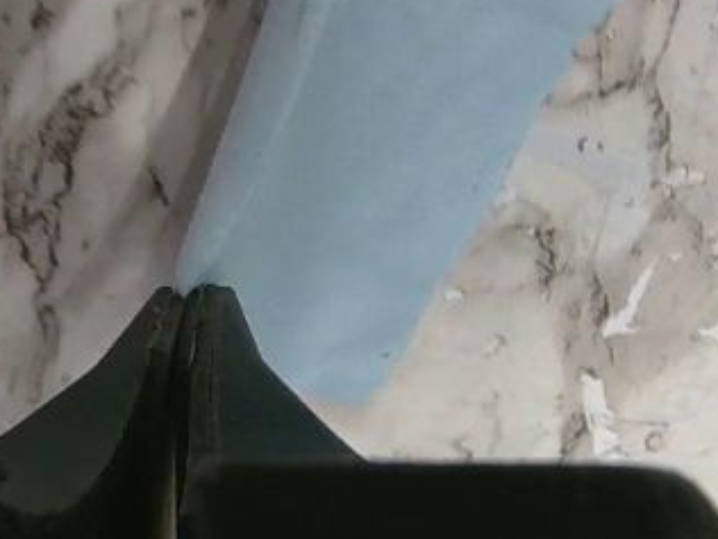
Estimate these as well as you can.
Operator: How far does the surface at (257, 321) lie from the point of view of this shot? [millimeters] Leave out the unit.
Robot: 166
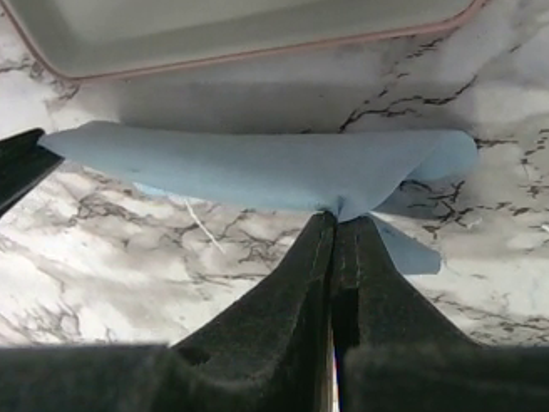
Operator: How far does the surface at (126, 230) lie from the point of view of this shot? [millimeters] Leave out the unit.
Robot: 303
